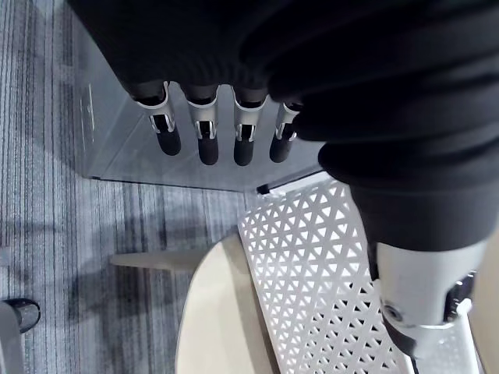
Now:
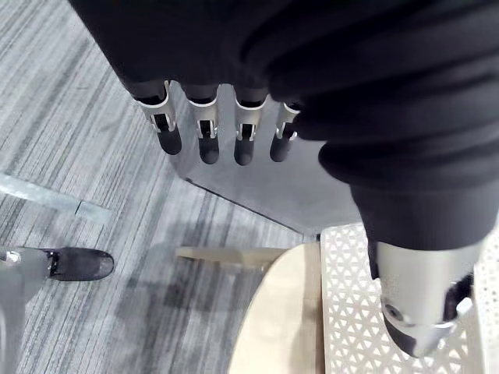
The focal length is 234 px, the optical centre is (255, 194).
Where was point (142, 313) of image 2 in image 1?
[97, 335]
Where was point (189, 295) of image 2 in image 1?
[145, 297]
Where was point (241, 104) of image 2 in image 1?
on the gripper
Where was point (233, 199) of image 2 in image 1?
[157, 181]
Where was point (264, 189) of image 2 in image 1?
[190, 165]
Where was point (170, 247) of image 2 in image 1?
[103, 259]
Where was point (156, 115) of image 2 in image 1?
on the gripper
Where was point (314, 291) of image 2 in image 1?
[245, 281]
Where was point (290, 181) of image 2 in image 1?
hidden
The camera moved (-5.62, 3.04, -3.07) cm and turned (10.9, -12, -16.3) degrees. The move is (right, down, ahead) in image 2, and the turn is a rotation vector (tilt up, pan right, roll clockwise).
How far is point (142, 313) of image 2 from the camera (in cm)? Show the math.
In image 1: (97, 335)
Lens distortion: small
With the camera's turn undone = (97, 335) rotated by (-10.9, 12, 16.3) degrees = (110, 333)
Disparity in x = 110 - 142 = -32 px
Pixels from centre = 110 - 255 = -145 px
Depth = (focal length × move right - pixels from centre × move ahead) / disparity = (234 × (-5.62) - (-145) × (-3.07)) / (-32) = (-1315.08 - 445.15) / (-32) = -1760.23 / (-32) = 55.0 cm
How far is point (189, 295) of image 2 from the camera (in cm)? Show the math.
In image 1: (145, 297)
Lens distortion: small
With the camera's turn undone = (145, 297) rotated by (-10.9, 12, 16.3) degrees = (163, 313)
Disparity in x = 163 - 189 = -26 px
Pixels from centre = 163 - 255 = -92 px
Depth = (focal length × move right - pixels from centre × move ahead) / disparity = (234 × (-5.62) - (-92) × (-3.07)) / (-26) = (-1315.08 - 282.44) / (-26) = -1597.52 / (-26) = 61.4 cm
